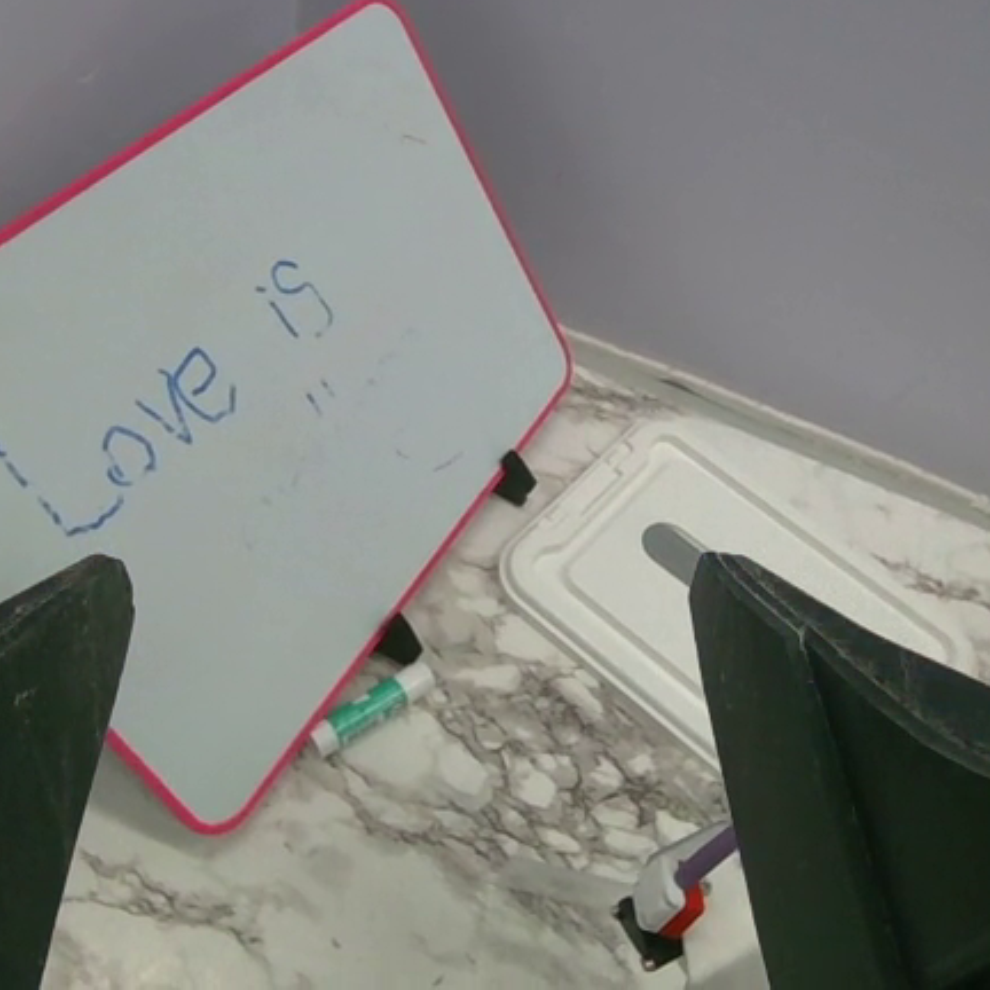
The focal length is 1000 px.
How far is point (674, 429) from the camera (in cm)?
75.9
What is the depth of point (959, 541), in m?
0.76
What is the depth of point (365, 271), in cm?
58.9
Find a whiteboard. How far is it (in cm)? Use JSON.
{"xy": [209, 383], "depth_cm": 50.9}
